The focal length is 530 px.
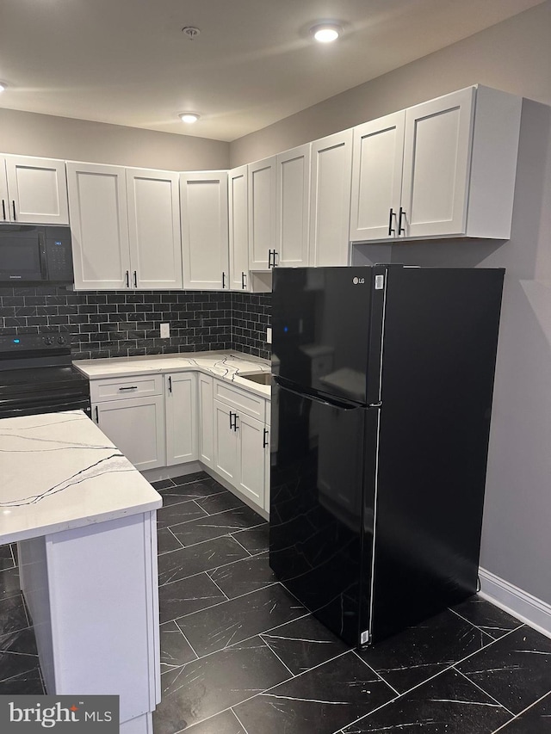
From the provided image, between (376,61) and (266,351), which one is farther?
(266,351)

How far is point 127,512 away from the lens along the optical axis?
154 centimetres

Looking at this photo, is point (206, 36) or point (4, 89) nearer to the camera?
point (206, 36)

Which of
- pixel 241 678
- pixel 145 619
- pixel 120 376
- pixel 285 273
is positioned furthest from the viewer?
pixel 120 376

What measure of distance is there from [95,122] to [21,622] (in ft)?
10.8

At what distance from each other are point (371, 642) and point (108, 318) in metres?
2.95

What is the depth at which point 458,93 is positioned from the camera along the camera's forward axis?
6.96 ft

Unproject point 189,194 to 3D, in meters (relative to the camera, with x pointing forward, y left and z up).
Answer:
(3.94, 0.64, 1.29)

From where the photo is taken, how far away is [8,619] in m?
2.40

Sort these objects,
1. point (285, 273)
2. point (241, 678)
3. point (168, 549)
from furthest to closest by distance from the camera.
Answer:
point (168, 549)
point (285, 273)
point (241, 678)

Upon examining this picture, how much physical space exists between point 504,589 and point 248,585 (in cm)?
126

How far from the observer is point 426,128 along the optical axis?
7.44 ft

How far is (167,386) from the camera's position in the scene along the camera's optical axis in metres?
3.84

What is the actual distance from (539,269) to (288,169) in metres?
1.60

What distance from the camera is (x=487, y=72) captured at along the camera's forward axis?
7.77 feet

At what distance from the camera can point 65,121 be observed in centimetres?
372

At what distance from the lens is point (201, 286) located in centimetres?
404

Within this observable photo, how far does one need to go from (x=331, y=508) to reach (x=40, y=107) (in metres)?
3.18

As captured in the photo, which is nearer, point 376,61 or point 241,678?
point 241,678

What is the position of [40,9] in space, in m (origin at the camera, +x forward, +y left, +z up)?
(2.15, 0.96, 1.47)

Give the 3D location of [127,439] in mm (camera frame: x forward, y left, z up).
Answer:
(3746, 1053, -516)

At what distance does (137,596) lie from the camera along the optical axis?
1.65 m

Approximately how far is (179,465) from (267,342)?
1.18 meters
